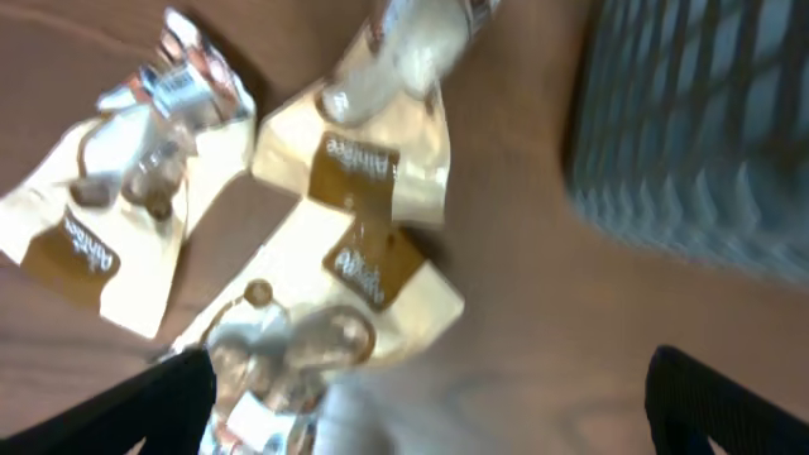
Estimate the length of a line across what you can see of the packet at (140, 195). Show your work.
True span ≈ 20.8 cm
Opposite edges: (57, 290), (240, 82)
Apparent span = sqrt((240 - 57)^2 + (290 - 82)^2) = 277 px
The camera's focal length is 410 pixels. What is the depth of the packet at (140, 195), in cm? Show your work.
Distance from the camera = focal length * true span / apparent span = 410 * 20.8 / 277 = 30.8 cm
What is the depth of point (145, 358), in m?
0.330
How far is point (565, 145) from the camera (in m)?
0.365
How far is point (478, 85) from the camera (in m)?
0.356
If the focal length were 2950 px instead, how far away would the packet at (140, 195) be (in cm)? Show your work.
Distance from the camera = focal length * true span / apparent span = 2950 * 20.8 / 277 = 221.5 cm
